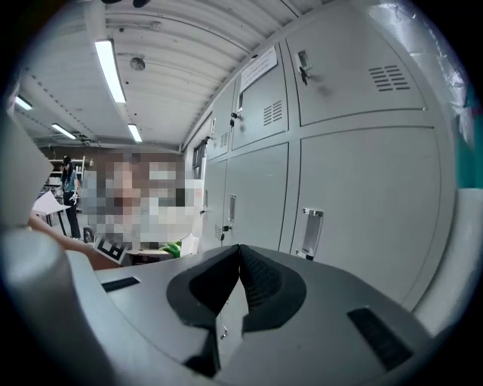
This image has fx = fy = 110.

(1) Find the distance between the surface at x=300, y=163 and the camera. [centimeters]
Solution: 23.1 centimeters
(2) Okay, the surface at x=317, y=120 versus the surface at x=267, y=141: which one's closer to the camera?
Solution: the surface at x=317, y=120
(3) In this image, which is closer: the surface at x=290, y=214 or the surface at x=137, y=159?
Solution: the surface at x=290, y=214
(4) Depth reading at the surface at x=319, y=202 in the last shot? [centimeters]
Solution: 19.6 centimeters
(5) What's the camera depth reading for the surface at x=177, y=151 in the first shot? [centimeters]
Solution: 413.4 centimeters
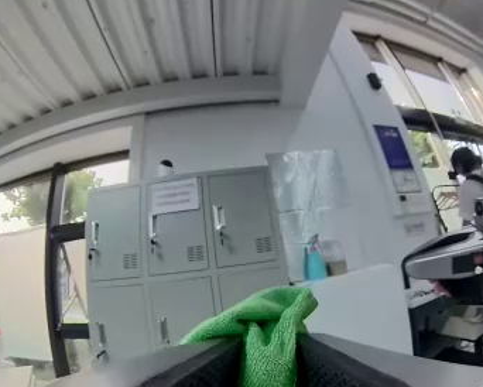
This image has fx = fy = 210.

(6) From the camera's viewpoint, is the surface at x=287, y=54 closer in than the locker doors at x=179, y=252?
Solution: no
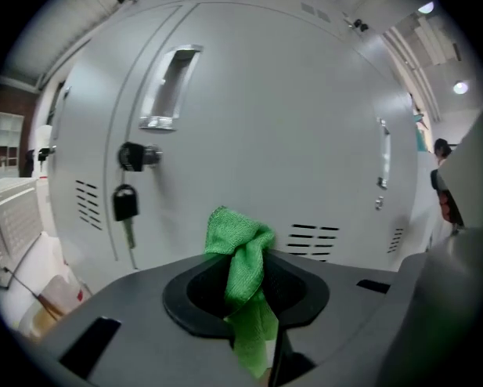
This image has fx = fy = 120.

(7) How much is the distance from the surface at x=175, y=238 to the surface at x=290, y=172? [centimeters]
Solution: 13.0 centimeters
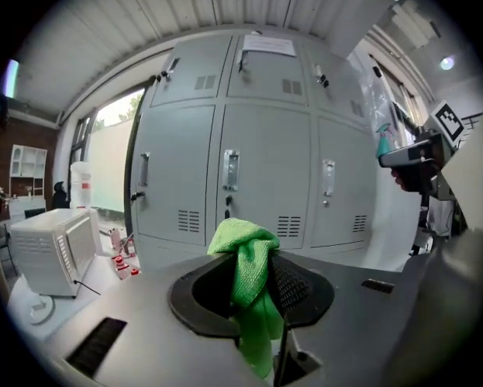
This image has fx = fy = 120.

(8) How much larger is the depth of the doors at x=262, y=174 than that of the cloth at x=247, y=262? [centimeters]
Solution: 21.9 centimeters
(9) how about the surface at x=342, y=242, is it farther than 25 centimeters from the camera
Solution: yes
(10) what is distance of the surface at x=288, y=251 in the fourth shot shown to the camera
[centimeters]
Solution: 31.7 centimeters
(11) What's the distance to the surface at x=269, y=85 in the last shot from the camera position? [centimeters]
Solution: 29.3 centimeters
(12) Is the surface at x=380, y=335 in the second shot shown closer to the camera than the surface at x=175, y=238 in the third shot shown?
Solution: no
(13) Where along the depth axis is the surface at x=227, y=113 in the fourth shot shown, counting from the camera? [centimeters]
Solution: 30.4 centimeters
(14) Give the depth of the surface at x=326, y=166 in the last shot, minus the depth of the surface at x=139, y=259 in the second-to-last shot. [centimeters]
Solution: 19.9 centimeters
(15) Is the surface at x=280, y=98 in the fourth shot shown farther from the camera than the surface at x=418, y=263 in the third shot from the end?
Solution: yes
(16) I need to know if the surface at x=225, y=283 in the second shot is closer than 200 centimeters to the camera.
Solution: yes
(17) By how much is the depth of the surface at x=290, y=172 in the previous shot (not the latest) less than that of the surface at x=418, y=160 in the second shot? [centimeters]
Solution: 162.5 centimeters
